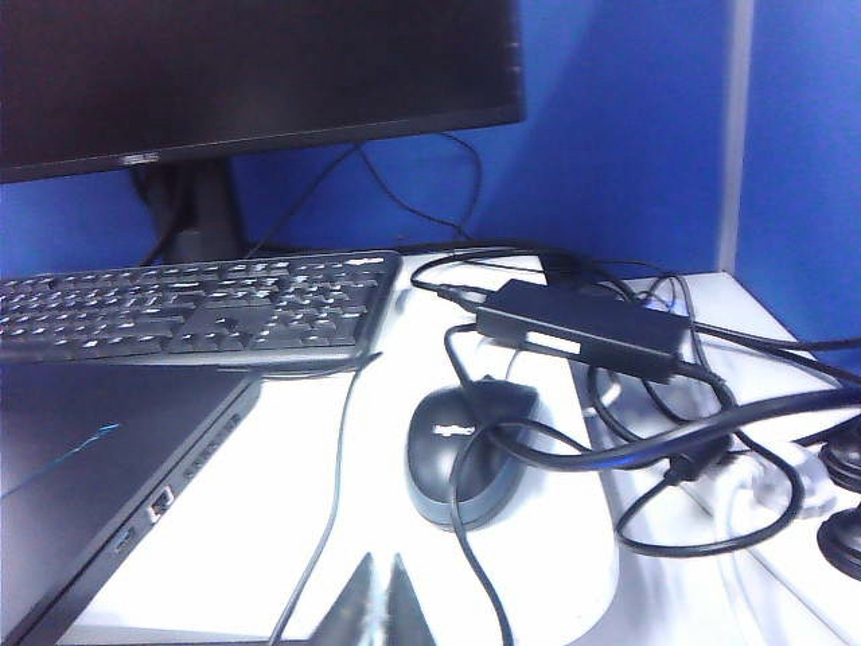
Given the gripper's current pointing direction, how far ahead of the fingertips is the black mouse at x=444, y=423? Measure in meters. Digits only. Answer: 0.155
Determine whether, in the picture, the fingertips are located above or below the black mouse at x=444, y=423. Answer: below
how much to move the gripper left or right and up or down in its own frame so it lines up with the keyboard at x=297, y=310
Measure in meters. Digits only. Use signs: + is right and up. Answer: -0.103, -0.151
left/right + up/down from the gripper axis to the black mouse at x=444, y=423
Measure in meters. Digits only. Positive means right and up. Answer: 0.009, -0.107
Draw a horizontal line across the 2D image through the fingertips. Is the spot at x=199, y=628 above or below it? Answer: below
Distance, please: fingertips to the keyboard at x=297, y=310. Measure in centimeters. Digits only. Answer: 37.8
